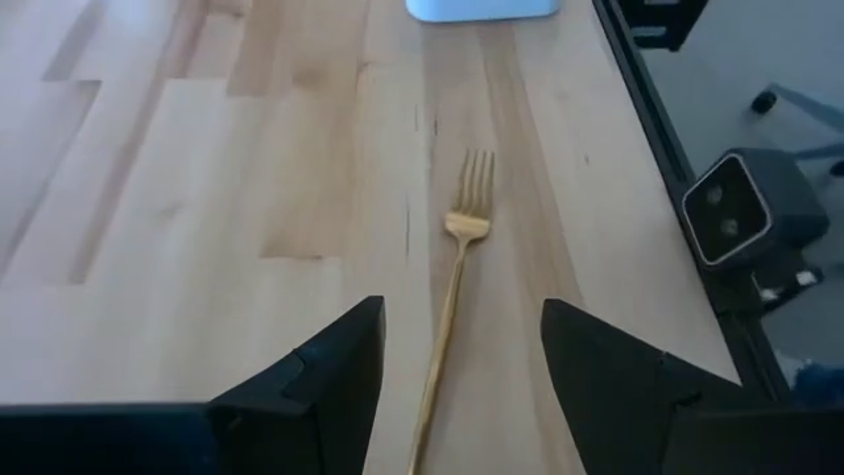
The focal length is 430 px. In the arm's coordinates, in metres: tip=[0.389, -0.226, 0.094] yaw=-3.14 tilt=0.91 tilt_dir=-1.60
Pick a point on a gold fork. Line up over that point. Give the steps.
Gold fork: at (467, 218)
Going straight down, the gripper lands at: (440, 398)
Error right in the image: about 0.016 m
Error up in the image: about 0.095 m
Image right, in the arm's axes = (cos(yaw), sin(yaw)) = (cos(-3.14), sin(-3.14)) = (-1.000, -0.002)
Image up, in the arm's axes = (-sin(yaw), cos(yaw)) = (0.002, -1.000)
Move = error right * image right + error up * image up = 0.016 * (-1.000, -0.002) + 0.095 * (0.002, -1.000) = (-0.016, -0.095) m
New position = tip + move = (0.389, -0.226) + (-0.016, -0.095) = (0.373, -0.321) m
Distance to move = sqrt((-0.016)^2 + (-0.095)^2) = 0.096 m
Lined up to begin with (within 0.02 m)? 0.096 >= 0.02, so no
